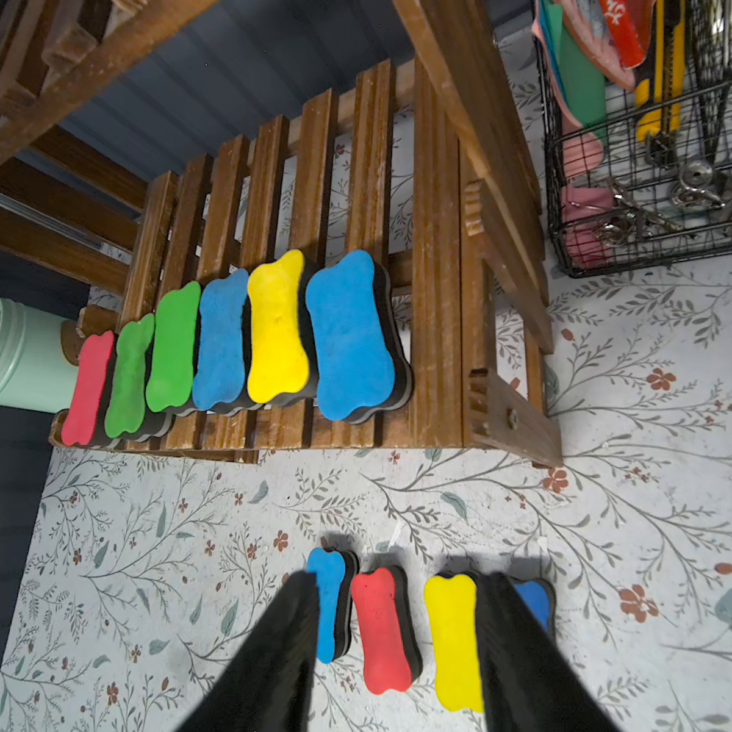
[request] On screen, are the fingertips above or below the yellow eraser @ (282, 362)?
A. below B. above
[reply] A.
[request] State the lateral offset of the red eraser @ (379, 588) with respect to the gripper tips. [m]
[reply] left 0.016 meters
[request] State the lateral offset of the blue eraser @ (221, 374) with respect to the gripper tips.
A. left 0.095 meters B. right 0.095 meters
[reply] A.
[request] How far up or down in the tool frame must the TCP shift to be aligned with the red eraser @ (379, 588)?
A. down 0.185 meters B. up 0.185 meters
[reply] A.
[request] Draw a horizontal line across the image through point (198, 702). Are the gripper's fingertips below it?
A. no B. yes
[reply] A.
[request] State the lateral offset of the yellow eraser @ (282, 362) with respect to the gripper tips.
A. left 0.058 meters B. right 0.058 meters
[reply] A.
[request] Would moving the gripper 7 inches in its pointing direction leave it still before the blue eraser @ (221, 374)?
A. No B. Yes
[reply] A.
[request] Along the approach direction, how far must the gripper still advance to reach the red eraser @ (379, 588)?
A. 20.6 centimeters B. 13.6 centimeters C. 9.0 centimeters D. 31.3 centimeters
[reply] B.
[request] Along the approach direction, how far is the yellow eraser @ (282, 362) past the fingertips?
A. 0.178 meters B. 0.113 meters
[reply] B.
